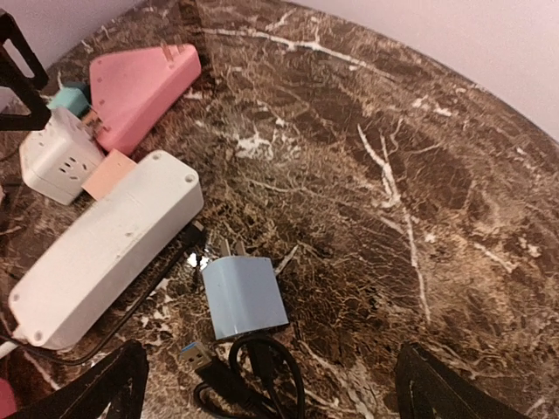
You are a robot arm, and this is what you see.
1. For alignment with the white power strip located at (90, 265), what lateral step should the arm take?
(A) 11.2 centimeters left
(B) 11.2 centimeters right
A
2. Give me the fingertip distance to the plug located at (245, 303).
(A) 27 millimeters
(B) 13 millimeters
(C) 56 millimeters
C
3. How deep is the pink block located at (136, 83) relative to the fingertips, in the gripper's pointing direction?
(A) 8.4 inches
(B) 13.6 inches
A
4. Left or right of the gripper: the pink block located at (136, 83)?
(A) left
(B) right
A
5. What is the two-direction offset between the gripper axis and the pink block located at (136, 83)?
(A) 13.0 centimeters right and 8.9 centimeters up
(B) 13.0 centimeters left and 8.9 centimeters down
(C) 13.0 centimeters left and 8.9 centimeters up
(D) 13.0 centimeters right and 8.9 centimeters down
C
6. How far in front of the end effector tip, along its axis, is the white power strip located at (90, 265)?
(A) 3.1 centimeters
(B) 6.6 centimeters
B
